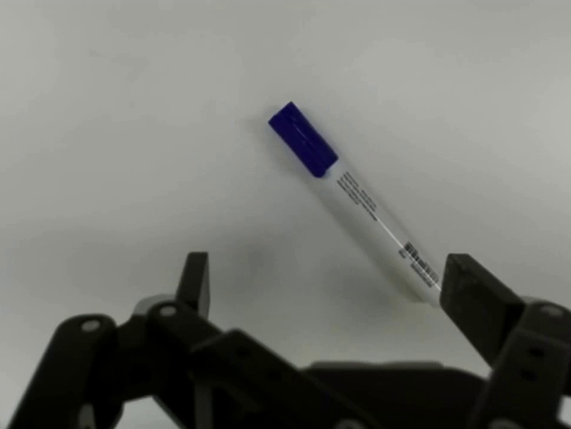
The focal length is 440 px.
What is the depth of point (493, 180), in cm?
22.5
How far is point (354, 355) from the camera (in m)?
0.25
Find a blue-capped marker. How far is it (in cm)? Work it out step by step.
Location: (370, 224)
Opposite edges: (342, 223), (372, 196)
Span in pixels = sqrt((372 - 342)^2 + (223 - 196)^2) = 40 px
Actual span: about 2.1 cm
Distance from the camera = focal length * actual span / span in pixels = 440 * 2.1 / 40 = 23.1 cm
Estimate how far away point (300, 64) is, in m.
0.22
